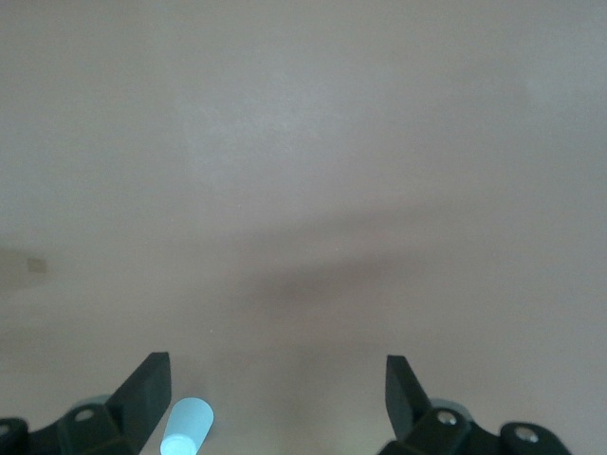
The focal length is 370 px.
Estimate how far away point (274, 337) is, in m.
0.631
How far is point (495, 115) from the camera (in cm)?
57.8
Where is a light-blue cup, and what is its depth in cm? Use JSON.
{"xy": [191, 419], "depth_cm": 60.2}
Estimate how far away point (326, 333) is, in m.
0.632
